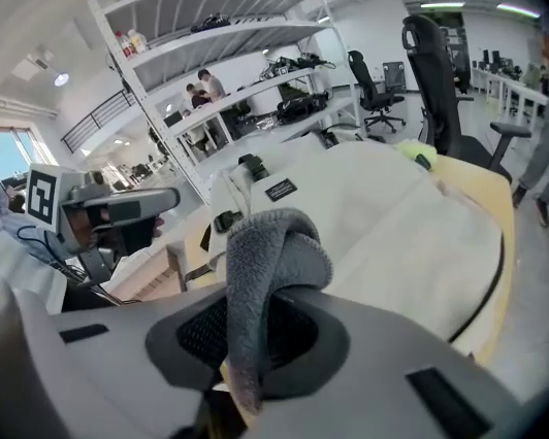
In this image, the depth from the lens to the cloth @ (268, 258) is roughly 0.074 meters.
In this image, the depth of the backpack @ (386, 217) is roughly 0.160 meters.
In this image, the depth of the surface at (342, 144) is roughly 0.275 meters.
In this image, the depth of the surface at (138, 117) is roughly 3.669 meters.
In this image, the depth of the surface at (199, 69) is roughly 0.903 meters.
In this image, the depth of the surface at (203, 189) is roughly 0.859 meters.
